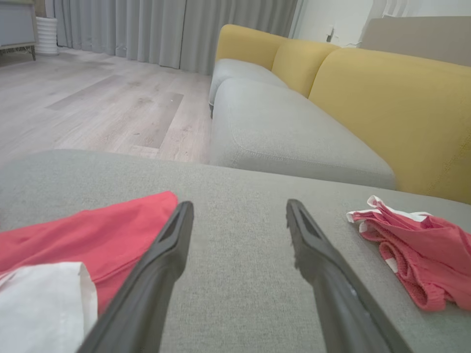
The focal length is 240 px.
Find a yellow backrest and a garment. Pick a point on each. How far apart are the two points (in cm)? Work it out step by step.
Yellow backrest: pixel (440, 114), depth ≈ 68.4 cm
Garment: pixel (448, 267), depth ≈ 25.9 cm
Gap in the image plane ≈ 47.2 cm
Depth gap = 68.4 - 25.9 = 42.5 cm
Total distance = sqrt(gap in the image plane^2 + depth gap^2) = sqrt(47.2^2 + 42.5^2) = 63.5 cm
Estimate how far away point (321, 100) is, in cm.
141.7
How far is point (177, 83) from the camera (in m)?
2.63
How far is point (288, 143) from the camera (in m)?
0.70
